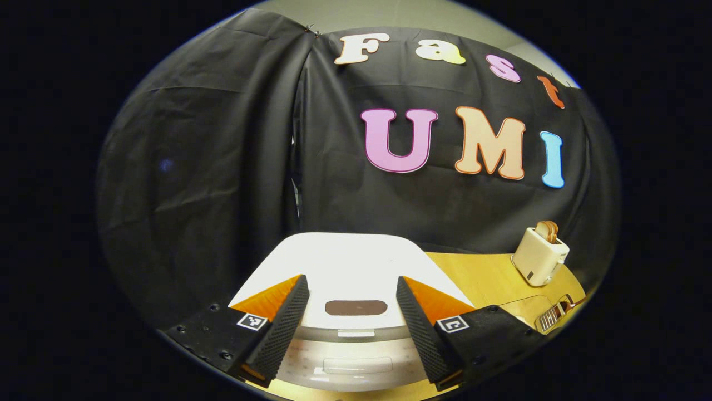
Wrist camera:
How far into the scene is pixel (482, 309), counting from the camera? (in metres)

Looks like 0.065 metres.

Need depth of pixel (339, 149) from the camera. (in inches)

Its depth is about 27.0 inches.

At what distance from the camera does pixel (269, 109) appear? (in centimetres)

Somewhere near 52.2 centimetres.

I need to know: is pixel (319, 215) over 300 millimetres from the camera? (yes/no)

Yes

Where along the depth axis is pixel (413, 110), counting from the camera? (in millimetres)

591 millimetres from the camera.

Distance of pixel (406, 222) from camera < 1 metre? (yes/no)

Yes

